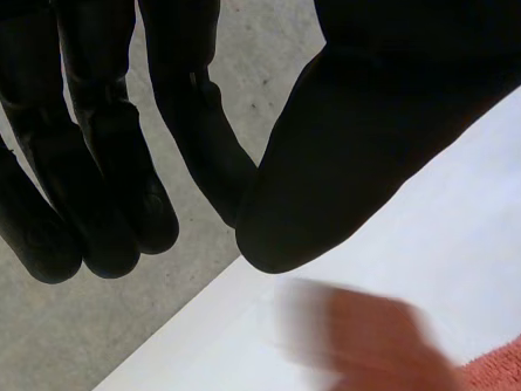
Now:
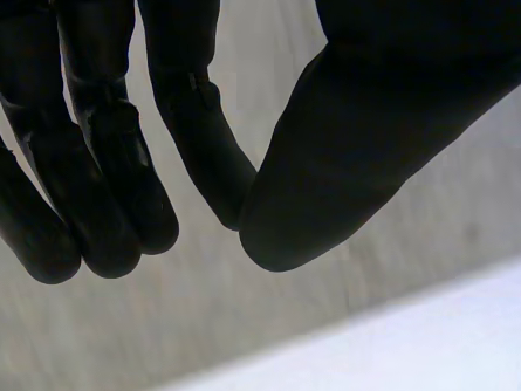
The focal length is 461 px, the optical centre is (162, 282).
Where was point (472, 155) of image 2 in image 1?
[302, 33]
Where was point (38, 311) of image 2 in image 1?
out of view
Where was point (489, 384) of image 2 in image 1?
[385, 220]
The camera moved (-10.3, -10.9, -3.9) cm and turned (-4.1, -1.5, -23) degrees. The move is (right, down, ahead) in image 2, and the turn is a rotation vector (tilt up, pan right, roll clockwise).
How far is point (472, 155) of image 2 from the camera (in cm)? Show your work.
In image 1: (302, 33)
Lens distortion: small
With the camera's turn undone = (302, 33) rotated by (4.1, 1.5, 23) degrees = (418, 69)
Disparity in y = 69 − 155 = -86 px
Pixels from centre = 69 − 282 = -213 px
Depth = (focal length × move down − pixels from centre × move ahead) ÷ disparity = (461 × (-10.9) − (-213) × (-3.9)) ÷ (-86) = (-5024.9 − 830.7) ÷ (-86) = -5855.6 ÷ (-86) = 68.1 cm
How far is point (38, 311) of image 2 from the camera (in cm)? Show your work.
In image 1: out of view, so can't triangulate
Estimated depth ≈ 65.0 cm
